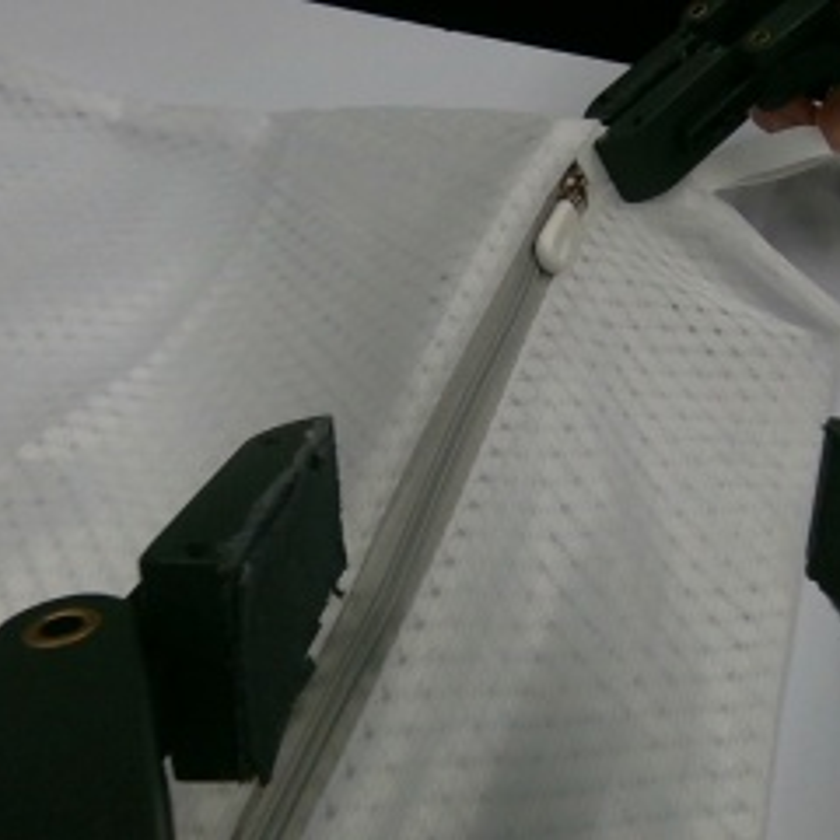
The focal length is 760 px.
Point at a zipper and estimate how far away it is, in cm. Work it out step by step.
Position in the image: (421, 509)
Edge pixels: (396, 494), (447, 518)
Span in pixels = √((447 − 396)² + (518 − 494)²) = 56 px
Real span ≈ 1.2 cm
Distance from the camera = focal length × real span ÷ span in pixels = 760 × 1.2 ÷ 56 = 16.3 cm
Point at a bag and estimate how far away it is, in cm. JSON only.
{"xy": [96, 281], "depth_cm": 22.6}
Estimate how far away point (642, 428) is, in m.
0.19
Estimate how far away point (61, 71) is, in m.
0.31
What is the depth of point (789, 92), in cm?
20.7
